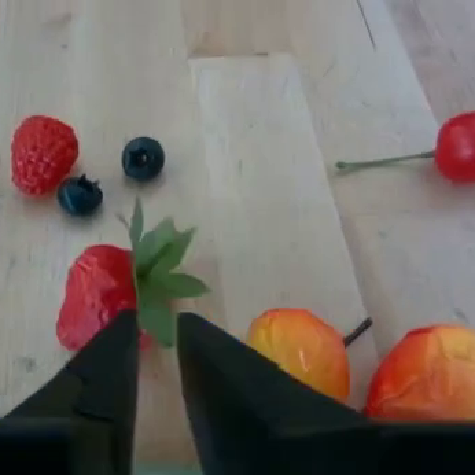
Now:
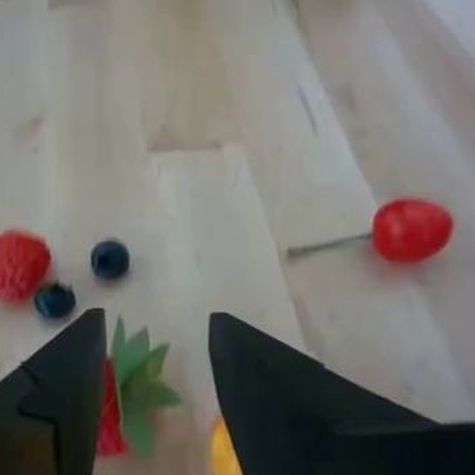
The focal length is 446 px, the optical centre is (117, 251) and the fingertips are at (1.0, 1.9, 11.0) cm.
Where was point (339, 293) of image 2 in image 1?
[392, 211]
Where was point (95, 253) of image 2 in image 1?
[127, 151]
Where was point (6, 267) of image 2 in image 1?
[29, 153]
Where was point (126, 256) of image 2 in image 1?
[161, 157]
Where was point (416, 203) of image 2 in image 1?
out of view
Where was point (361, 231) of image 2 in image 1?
[420, 149]
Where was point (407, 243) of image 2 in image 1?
out of view
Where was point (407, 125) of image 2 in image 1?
out of view
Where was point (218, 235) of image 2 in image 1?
[262, 145]
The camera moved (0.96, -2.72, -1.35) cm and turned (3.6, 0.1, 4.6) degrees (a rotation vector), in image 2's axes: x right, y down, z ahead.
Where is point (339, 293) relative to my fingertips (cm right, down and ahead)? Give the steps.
Same point in image 1: (392, 211)
Lens distortion: small
Corrected for the turn = (392, 211) rotated by (-3.6, -0.1, -4.6) degrees = (387, 217)
Parallax in y = 217 - 293 = -76 px
Pixels from centre = 217 - 251 = -34 px
Depth = (focal length * move down - pixels from centre * move ahead) / parallax = (446 * (-2.72) - (-34) * (-1.35)) / (-76) = (-1213.12 - 45.9) / (-76) = -1259.02 / (-76) = 16.6 cm
Right of the camera = (x - centre x) * depth / focal length = (339 - 117) * 16.6 / 446 = 8.3 cm
Down from the camera = (y - centre y) * depth / focal length = (293 - 251) * 16.6 / 446 = 1.6 cm
Offset = (right, down, depth) - fingertips = (8.3, 1.6, 16.6) - (1.0, 1.9, 11.0) = (7.3, -0.3, 5.6) cm
Would closing now pinch that exact spot? no
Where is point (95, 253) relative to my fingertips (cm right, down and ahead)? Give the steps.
Same point in image 1: (127, 151)
Lens distortion: small
Corrected for the turn = (127, 151) rotated by (-3.6, -0.1, -4.6) degrees = (119, 180)
Parallax in y = 180 - 253 = -73 px
Pixels from centre = 180 - 251 = -71 px
Depth = (focal length * move down - pixels from centre * move ahead) / parallax = (446 * (-2.72) - (-71) * (-1.35)) / (-73) = (-1213.12 - 95.85) / (-73) = -1308.97 / (-73) = 17.9 cm
Right of the camera = (x - centre x) * depth / focal length = (95 - 117) * 17.9 / 446 = -0.9 cm
Down from the camera = (y - centre y) * depth / focal length = (253 - 251) * 17.9 / 446 = 0.1 cm
Offset = (right, down, depth) - fingertips = (-0.9, 0.1, 17.9) - (1.0, 1.9, 11.0) = (-1.9, -1.8, 6.9) cm
Would closing now pinch that exact spot? no
